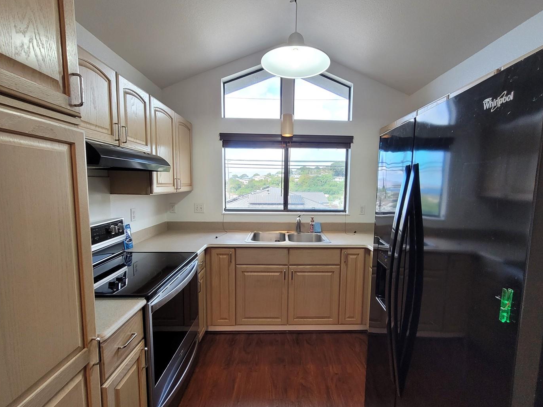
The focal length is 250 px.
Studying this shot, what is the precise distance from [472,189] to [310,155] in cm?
241

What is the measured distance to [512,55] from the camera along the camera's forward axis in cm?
157

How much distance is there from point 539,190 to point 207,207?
9.29 ft

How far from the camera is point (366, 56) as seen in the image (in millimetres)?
2461

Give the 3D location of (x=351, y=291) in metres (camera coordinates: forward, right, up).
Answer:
(2.40, 0.78, -0.86)

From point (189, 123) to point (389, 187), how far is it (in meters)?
2.33

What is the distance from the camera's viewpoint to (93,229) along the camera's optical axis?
5.59 ft

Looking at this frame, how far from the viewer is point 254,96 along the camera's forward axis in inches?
117

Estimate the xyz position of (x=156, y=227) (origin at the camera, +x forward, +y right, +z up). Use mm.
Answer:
(2749, -1203, -262)

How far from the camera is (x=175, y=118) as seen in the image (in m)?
2.48

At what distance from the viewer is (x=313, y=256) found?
237cm

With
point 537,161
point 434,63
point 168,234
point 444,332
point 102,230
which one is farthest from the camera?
point 168,234

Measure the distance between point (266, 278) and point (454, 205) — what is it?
191 centimetres

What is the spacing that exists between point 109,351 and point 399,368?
45.7 inches

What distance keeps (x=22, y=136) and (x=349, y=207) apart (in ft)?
9.16

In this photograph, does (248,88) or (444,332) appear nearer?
(444,332)

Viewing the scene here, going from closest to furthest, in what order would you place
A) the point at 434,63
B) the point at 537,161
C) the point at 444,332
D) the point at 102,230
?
1. the point at 537,161
2. the point at 444,332
3. the point at 102,230
4. the point at 434,63

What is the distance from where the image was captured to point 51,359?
0.71 meters

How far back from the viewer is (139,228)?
96.4 inches

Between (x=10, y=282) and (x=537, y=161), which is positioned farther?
(x=10, y=282)

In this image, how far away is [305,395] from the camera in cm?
174

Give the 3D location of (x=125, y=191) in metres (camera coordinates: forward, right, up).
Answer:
(2.02, -1.11, 0.09)

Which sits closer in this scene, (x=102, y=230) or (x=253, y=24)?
(x=102, y=230)
